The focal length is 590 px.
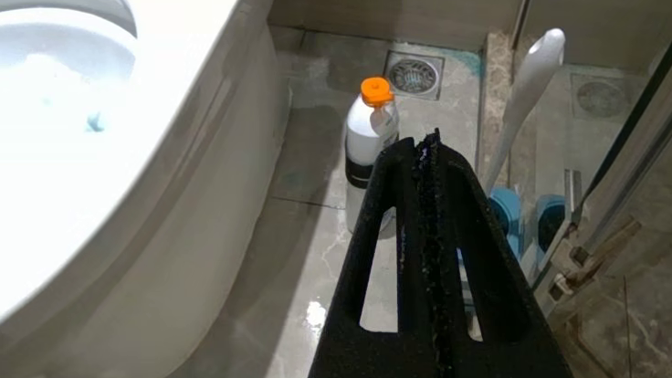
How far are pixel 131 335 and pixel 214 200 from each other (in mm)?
182

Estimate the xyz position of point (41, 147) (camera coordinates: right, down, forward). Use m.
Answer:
(-0.305, -0.043, 0.621)

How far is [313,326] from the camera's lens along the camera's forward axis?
30.02 inches

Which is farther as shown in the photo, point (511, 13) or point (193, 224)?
point (511, 13)

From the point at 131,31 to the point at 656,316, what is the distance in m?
0.70

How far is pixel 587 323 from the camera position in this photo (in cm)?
72.9

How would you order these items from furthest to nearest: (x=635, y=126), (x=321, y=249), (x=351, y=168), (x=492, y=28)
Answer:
(x=492, y=28) → (x=321, y=249) → (x=351, y=168) → (x=635, y=126)

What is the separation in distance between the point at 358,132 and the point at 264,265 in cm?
25.6

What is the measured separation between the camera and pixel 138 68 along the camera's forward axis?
1.516ft

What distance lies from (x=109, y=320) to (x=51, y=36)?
11.42 inches

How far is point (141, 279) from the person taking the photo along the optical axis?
61.1 cm

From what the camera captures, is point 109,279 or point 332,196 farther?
point 332,196

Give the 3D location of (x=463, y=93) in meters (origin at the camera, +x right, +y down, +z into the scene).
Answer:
(0.210, -0.158, 0.964)

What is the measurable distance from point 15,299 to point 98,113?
1.050 ft

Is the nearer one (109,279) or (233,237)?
(109,279)

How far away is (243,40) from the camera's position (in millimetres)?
517

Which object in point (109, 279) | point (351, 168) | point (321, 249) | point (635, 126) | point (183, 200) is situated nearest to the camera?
point (635, 126)

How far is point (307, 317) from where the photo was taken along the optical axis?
76.8 cm

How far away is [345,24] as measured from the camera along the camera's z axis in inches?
40.00

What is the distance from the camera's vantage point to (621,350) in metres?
0.71

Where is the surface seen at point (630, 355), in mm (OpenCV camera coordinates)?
(362, 205, 705)

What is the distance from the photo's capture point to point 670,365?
2.288 feet

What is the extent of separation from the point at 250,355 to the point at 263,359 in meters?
0.02
